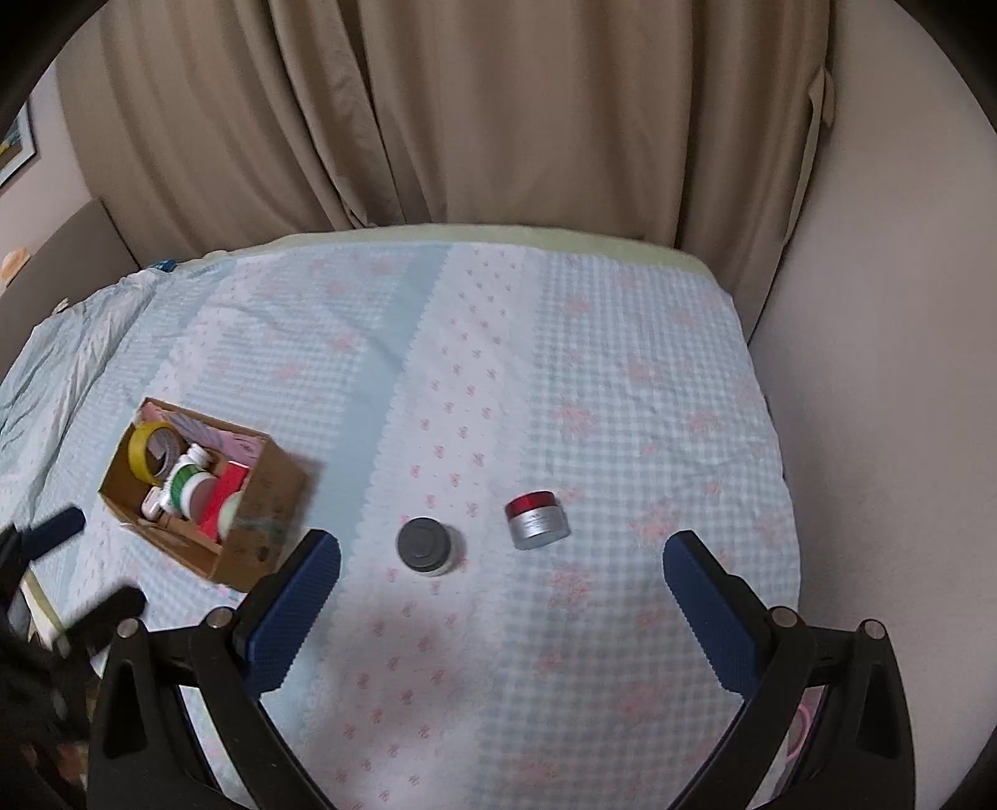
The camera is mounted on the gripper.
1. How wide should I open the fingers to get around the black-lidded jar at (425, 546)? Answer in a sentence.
To grasp the black-lidded jar at (425, 546), the gripper must open about 2.1 in.
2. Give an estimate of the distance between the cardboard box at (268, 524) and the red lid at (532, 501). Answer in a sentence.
The red lid at (532, 501) lies at a distance from the cardboard box at (268, 524) of about 11.0 in.
